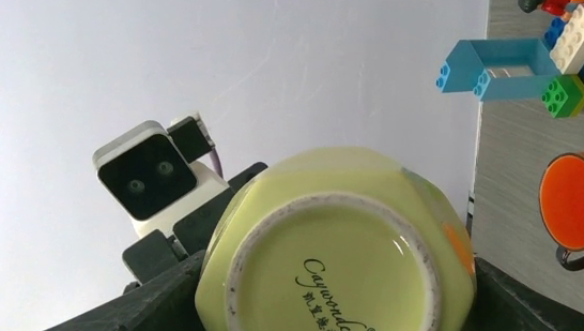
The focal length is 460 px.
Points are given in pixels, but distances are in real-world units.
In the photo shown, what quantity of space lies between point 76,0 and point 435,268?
68.8 cm

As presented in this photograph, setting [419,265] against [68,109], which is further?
[68,109]

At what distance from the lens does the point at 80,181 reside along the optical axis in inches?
28.67

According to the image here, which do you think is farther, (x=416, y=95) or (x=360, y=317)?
(x=416, y=95)

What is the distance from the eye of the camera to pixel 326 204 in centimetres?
9.1

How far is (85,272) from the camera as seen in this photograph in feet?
2.524

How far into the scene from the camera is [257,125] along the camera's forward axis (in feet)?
2.421

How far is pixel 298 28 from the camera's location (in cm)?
70.4

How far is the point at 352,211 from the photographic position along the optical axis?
0.091 metres

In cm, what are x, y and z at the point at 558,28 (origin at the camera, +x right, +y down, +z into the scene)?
(28.7, -14.9, 47.7)

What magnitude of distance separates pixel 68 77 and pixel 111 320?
2.208ft

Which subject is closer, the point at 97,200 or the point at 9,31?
the point at 9,31

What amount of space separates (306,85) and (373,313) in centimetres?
65.6

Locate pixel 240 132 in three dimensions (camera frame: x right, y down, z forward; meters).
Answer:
(-0.077, -0.050, 0.738)

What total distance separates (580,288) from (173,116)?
59.5cm

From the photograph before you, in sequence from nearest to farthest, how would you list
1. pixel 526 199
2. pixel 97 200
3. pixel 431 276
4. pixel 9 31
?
pixel 431 276 < pixel 526 199 < pixel 9 31 < pixel 97 200

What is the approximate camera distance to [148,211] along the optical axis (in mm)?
265

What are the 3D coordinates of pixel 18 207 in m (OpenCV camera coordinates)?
(-0.398, 0.063, 0.728)

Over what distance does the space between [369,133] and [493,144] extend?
20.0 centimetres

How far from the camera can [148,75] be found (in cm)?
69.8

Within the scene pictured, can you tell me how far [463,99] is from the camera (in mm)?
764

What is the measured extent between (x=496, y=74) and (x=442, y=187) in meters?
0.368

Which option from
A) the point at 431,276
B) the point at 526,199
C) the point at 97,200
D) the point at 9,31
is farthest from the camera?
the point at 97,200
